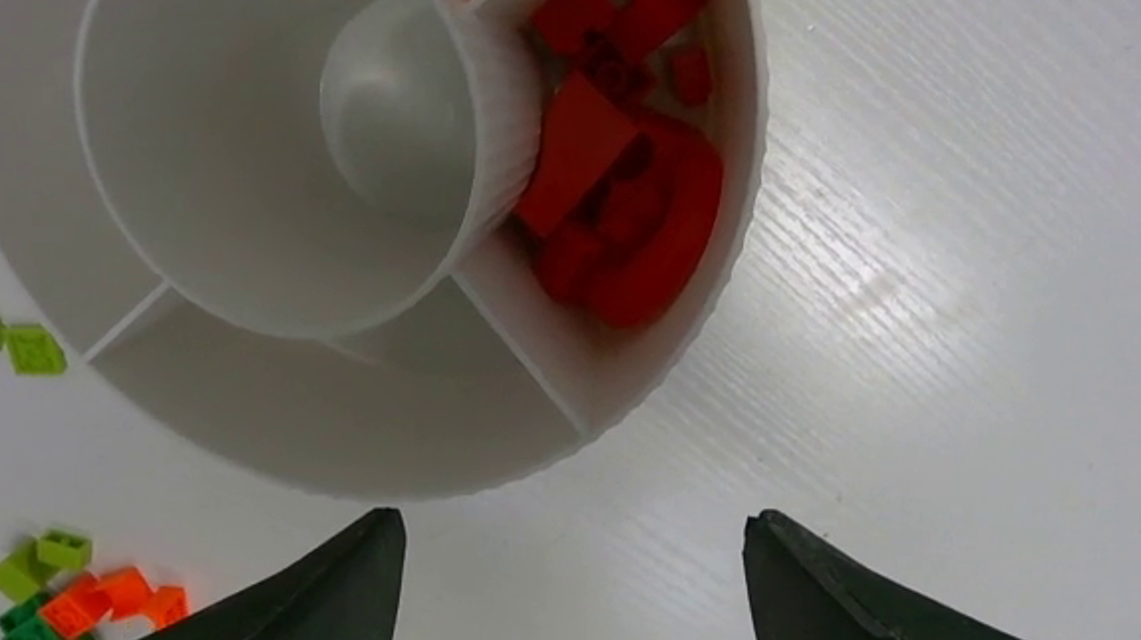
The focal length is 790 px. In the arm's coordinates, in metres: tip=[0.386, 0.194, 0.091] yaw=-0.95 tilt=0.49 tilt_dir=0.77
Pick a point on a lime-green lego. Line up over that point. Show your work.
Lime-green lego: at (36, 352)
Where the gripper would land: (600, 356)
Gap right in the image: about -0.188 m
Gap up in the image: about -0.002 m
Image right, in the arm's axes = (cos(yaw), sin(yaw)) = (cos(-0.95), sin(-0.95)) = (0.582, -0.813)
Image up, in the arm's axes = (-sin(yaw), cos(yaw)) = (0.813, 0.582)
Move = gap right * image right + gap up * image up = -0.188 * (0.582, -0.813) + (-0.002) * (0.813, 0.582) = (-0.111, 0.152) m
Target = tip + move = (0.386, 0.194) + (-0.111, 0.152) = (0.275, 0.346) m
Distance to move = sqrt((-0.111)^2 + 0.152^2) = 0.188 m
Lined up before the move (within 0.02 m)? 0.188 >= 0.02, so no
